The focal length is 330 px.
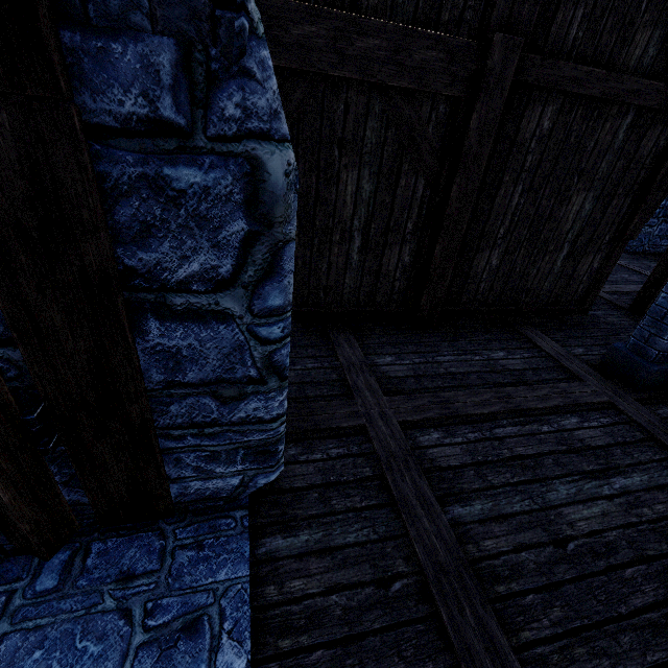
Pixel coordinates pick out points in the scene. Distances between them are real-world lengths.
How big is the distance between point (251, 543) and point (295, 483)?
506mm

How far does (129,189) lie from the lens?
1180 millimetres

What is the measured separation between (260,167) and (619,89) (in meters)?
4.77

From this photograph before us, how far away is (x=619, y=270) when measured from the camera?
8742 millimetres

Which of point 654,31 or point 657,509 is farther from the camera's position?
point 654,31

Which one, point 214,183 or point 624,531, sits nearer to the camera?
point 214,183

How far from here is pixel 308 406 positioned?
10.5 ft

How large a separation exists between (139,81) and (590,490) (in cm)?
388

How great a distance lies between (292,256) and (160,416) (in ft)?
3.57

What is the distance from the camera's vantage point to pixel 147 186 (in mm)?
1187

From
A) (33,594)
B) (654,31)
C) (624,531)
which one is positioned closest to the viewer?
(33,594)

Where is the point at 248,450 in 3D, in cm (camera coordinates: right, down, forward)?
(-52, 71, 203)

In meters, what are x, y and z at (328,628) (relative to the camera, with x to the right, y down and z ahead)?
(-0.03, 1.61, 1.83)

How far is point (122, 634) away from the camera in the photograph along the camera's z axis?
169 cm

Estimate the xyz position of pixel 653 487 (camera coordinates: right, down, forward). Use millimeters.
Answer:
(2784, 1340, 2906)

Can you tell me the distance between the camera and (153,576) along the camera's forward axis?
6.26 ft

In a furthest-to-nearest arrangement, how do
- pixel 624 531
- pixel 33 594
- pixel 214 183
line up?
pixel 624 531
pixel 33 594
pixel 214 183

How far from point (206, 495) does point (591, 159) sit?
5525 millimetres

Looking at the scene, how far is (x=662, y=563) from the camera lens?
2.34m

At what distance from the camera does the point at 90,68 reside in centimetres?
100

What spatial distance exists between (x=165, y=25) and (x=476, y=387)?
3849mm

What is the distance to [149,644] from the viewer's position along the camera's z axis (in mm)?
1667

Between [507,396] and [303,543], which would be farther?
[507,396]
